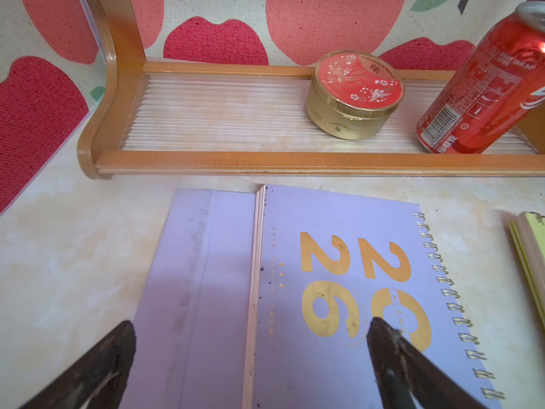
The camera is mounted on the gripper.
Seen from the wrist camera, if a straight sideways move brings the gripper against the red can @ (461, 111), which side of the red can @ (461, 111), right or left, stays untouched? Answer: Right.
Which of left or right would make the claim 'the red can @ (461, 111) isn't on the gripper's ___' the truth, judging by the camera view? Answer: Left.
